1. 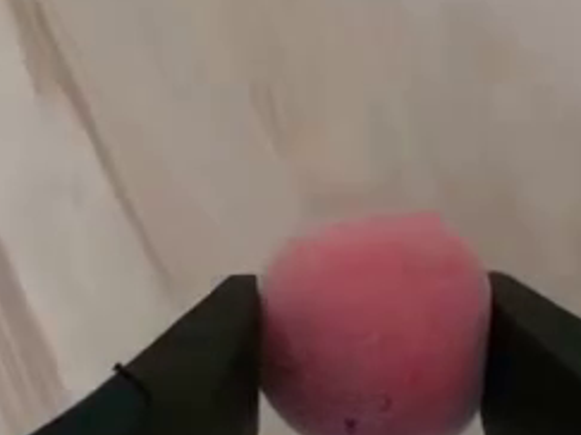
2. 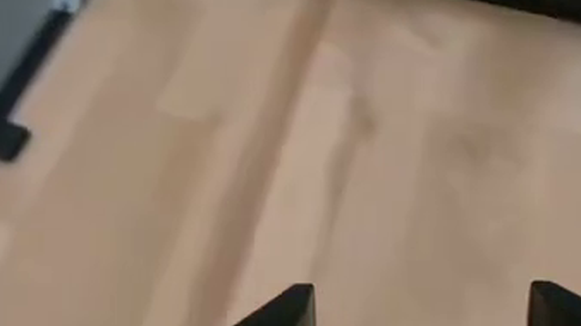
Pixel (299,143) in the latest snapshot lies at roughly 39.2 cm from the camera.
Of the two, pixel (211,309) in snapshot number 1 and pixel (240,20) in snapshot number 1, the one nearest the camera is pixel (211,309) in snapshot number 1.
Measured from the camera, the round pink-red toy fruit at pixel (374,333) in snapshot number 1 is 9.0 cm away.
